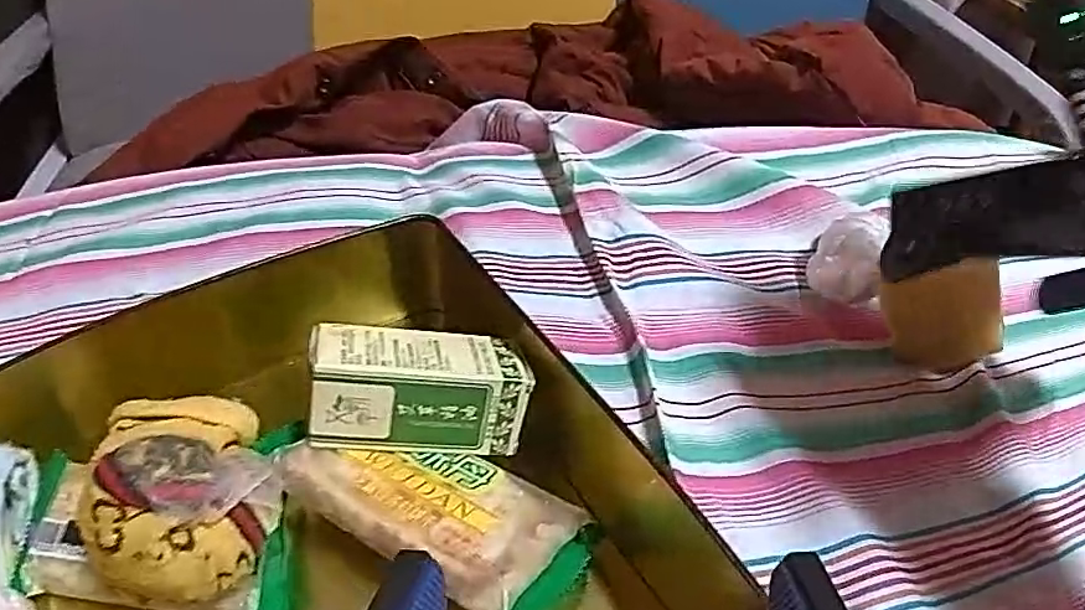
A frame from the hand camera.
Q: Moving the yellow plush toy away from the photo's centre by pushing: which side is the pusher on, right or left?
A: right
Q: Assuming grippers parked at each side edge of the image and the closer one picks things up, will the right gripper pick up the yellow plush toy?
A: no
